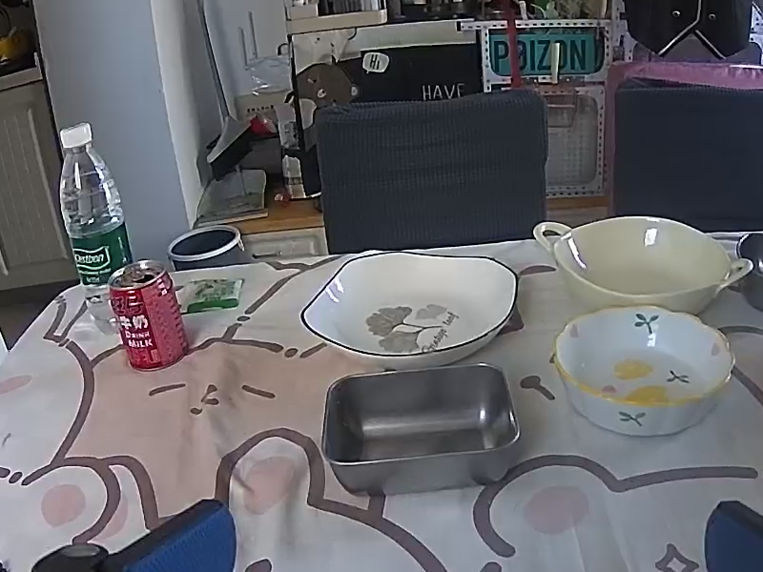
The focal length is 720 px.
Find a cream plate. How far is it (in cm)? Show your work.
Position in the image: (395, 310)
Edge pixels: (304, 310), (513, 310)
Span in pixels = 513 - 304 = 209 px
Physical span ≈ 20.9 cm
Depth = focal length * physical span / span in pixels = 720 * 20.9 / 209 = 72.0 cm
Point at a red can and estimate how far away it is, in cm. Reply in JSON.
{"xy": [140, 293], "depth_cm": 61.7}
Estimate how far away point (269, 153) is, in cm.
249.2
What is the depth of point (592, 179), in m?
2.354
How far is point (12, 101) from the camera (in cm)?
201.0
